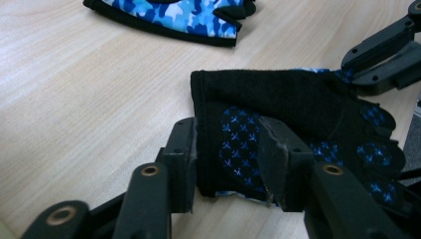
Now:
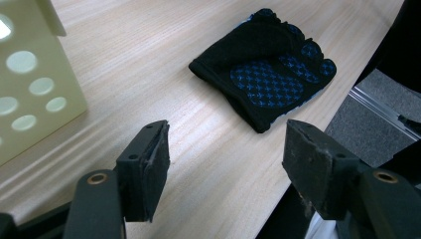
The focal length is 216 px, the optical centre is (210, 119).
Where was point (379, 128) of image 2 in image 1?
hidden
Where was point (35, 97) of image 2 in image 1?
out of view
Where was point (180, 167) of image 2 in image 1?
out of view
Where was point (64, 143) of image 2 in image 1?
out of view
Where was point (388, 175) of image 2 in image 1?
on the gripper
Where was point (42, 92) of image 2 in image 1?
out of view
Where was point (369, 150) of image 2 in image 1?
hidden
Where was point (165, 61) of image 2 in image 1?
[144, 142]
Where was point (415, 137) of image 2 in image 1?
out of view
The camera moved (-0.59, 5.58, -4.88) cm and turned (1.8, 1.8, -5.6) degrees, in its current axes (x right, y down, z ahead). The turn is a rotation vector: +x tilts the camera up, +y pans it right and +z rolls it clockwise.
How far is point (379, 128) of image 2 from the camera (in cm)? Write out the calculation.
In image 1: hidden, so can't triangulate
Estimated depth ~ 97.7 cm
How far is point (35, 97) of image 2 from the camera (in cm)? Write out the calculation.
In image 1: out of view, so can't triangulate
Estimated depth ~ 9.4 cm
